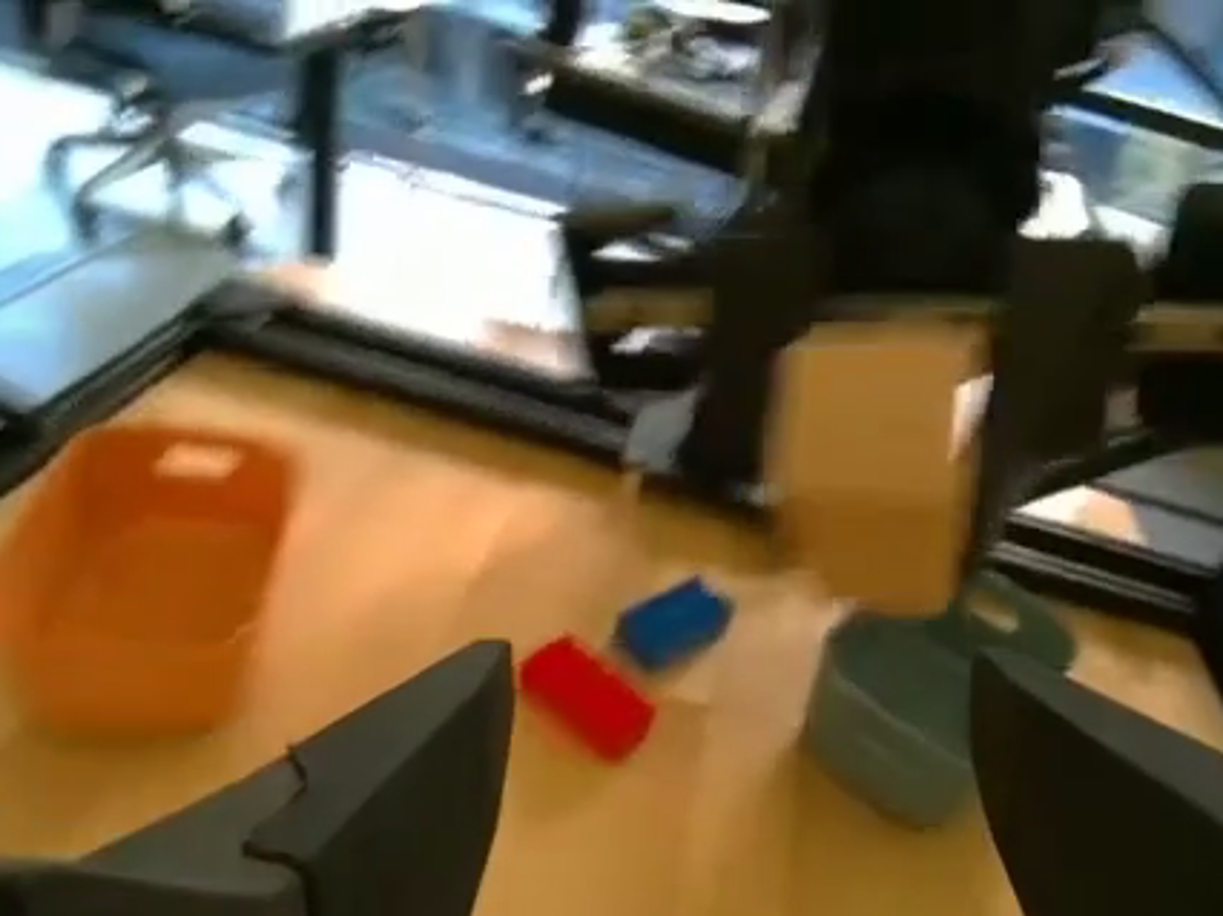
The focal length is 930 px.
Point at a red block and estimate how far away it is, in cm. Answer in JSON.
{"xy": [575, 687], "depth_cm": 45.0}
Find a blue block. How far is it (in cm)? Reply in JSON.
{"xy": [670, 627], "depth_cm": 50.2}
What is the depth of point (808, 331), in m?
0.218
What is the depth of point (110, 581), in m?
0.451
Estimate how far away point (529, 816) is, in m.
0.407
